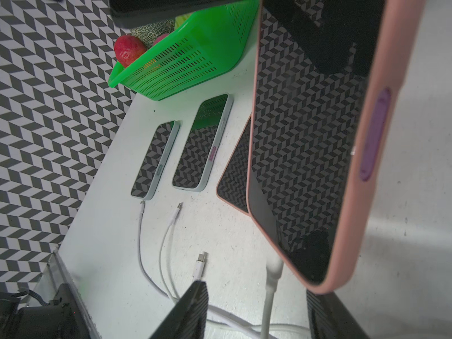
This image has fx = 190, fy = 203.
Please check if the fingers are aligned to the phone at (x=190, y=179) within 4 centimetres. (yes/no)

No.

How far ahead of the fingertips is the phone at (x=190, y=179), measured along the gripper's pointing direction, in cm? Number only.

16.9

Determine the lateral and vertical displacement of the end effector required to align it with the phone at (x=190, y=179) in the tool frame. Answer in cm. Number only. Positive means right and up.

(-6.7, -3.5)

